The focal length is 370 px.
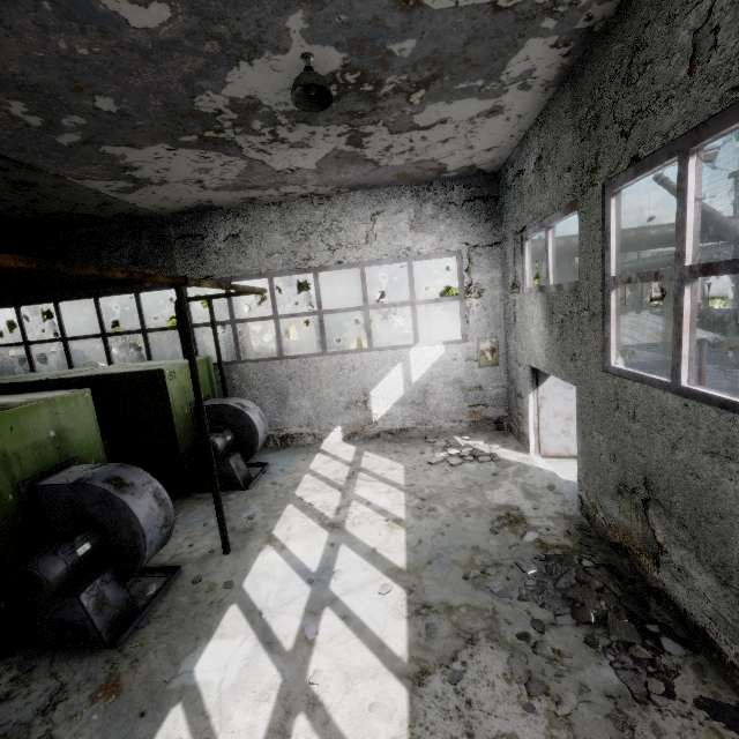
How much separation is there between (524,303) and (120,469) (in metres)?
8.16

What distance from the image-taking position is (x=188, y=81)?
475 cm

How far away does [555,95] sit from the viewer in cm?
588

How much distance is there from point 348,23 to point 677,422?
5541 mm

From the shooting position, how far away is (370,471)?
8.79 m

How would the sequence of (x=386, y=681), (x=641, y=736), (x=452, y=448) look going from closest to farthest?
(x=641, y=736)
(x=386, y=681)
(x=452, y=448)

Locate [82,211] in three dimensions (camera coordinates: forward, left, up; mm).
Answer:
(9219, 7159, 3932)

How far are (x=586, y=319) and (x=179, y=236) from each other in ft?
33.9

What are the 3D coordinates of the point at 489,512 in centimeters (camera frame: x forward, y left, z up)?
(664, -215, -256)

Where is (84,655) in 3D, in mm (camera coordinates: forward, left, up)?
(4520, 3481, -3496)

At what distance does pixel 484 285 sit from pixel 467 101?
188 inches

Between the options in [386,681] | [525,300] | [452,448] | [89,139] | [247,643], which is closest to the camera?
[386,681]

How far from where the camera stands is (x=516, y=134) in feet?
24.1

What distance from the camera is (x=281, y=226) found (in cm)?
1012

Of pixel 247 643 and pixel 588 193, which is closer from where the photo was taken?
pixel 247 643

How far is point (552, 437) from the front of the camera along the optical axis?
854 centimetres

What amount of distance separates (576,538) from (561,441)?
126 inches

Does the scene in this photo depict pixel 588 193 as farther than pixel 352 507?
No

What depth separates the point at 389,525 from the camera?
654cm

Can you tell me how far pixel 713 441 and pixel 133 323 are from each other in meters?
26.8

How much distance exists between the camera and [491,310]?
10.0m

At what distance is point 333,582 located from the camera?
17.4 feet

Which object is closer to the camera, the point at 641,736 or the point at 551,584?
the point at 641,736
